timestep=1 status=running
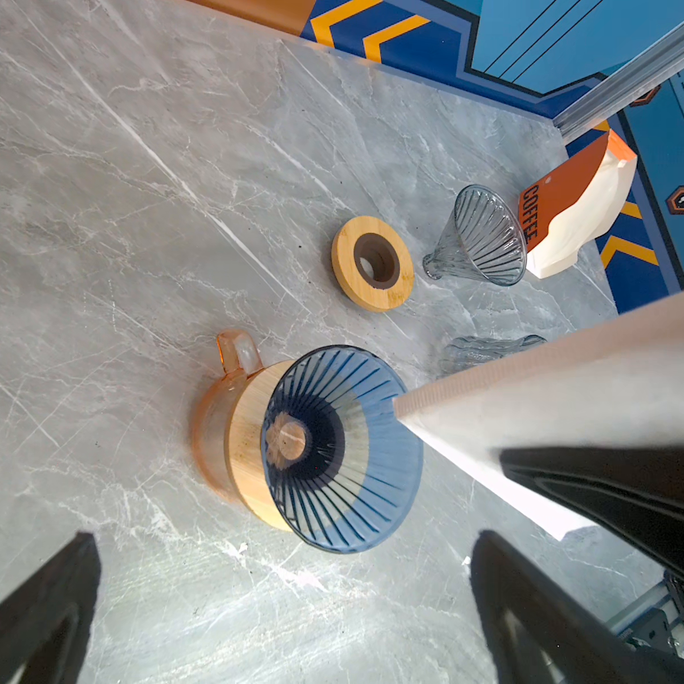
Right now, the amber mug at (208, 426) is 8.4 inches from the gripper tips.
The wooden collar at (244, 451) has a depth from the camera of 8.9 inches.
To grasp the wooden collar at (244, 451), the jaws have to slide left.
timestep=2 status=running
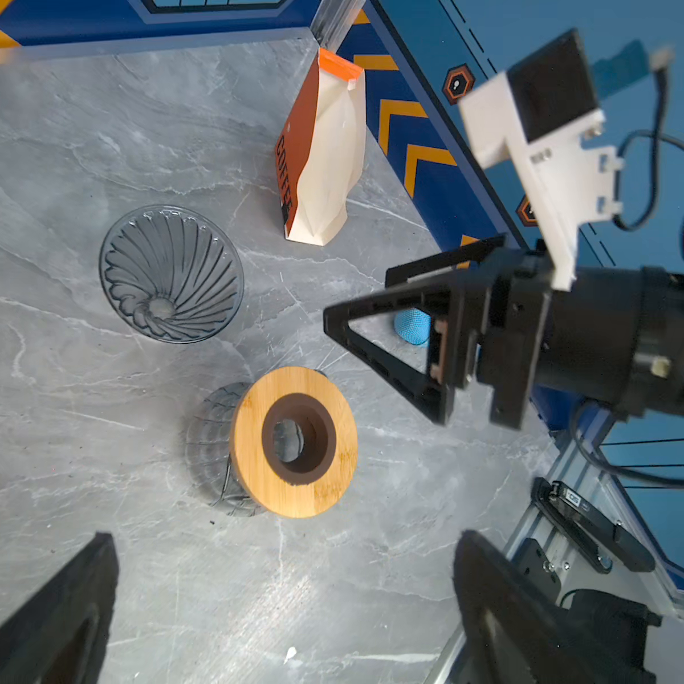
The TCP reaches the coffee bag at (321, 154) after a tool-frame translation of 1.5 inches right, 2.6 inches up and 14.5 inches forward.
